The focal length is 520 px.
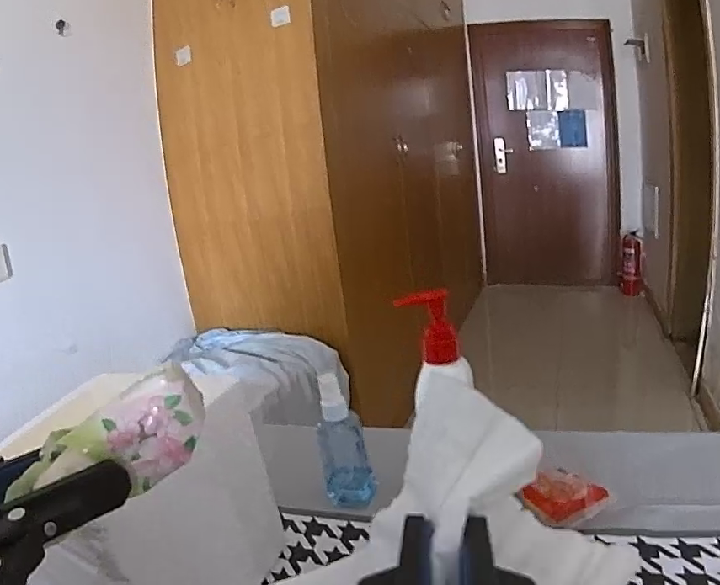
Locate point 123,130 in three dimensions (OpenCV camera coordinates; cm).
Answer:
(-73.3, -52.5, 142.2)

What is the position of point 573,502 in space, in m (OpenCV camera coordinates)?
(0.166, 0.162, 0.356)

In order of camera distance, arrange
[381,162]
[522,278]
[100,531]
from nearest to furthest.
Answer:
[100,531] < [381,162] < [522,278]

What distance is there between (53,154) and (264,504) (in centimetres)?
124.1

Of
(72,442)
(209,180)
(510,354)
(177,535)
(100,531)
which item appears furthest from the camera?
(510,354)

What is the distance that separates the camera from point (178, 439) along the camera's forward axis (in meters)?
0.18

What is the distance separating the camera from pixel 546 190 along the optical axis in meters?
3.51

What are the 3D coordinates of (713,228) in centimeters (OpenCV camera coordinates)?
(133.4, -31.5, 165.4)

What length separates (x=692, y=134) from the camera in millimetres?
2109

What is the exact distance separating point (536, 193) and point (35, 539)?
376.2 centimetres

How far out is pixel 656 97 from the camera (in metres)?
2.50

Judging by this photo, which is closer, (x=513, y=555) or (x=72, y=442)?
(x=513, y=555)

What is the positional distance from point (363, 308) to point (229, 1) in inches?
42.86

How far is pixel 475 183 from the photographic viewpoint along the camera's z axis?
11.883ft

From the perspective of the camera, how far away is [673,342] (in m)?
2.41

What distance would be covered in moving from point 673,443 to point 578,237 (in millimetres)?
3364

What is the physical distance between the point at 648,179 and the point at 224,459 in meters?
3.36

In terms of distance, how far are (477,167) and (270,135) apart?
2.51 m

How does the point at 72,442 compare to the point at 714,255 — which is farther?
the point at 714,255

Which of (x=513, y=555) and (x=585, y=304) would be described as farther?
(x=585, y=304)

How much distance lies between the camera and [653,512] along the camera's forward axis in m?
0.35

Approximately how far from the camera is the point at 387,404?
5.965 feet

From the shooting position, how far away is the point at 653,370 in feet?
7.01
